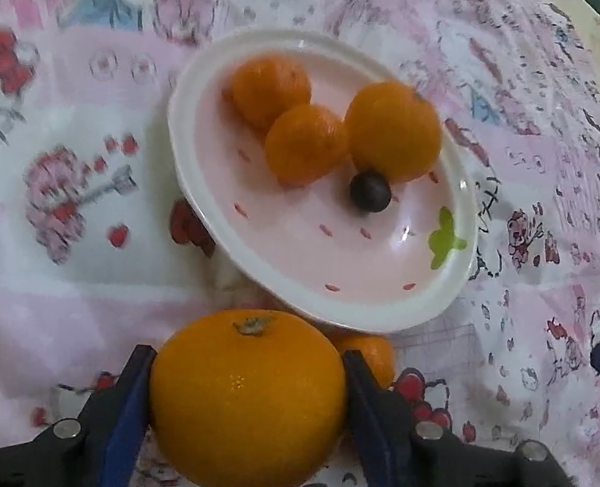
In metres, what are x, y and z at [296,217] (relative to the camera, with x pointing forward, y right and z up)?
(0.202, -0.002, 0.014)

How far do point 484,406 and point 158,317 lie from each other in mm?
200

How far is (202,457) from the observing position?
84mm

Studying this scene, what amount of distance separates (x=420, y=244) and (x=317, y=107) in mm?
106

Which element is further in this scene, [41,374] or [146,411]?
[41,374]

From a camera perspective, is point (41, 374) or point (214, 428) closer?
point (214, 428)

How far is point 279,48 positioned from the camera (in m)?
0.220

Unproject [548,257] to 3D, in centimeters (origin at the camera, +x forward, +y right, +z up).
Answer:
(30.0, 23.5, -1.0)

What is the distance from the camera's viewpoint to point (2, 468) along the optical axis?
0.051 m

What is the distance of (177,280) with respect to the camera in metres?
0.159

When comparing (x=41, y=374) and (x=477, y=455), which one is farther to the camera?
(x=41, y=374)

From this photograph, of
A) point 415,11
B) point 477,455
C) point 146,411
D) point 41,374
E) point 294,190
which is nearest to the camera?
point 477,455

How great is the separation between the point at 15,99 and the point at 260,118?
131 mm

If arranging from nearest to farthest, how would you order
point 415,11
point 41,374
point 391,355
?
point 41,374, point 391,355, point 415,11

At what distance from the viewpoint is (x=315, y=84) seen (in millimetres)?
238

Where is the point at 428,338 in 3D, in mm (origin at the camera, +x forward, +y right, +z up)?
(207, 76, -54)

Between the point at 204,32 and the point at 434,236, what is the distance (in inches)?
7.61

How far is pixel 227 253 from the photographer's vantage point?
14.8cm

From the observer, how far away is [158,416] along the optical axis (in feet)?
0.294

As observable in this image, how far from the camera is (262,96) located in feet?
0.617

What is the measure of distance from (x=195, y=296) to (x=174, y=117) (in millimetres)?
84

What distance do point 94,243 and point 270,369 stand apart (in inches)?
3.95

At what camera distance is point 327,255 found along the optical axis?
20.1 centimetres
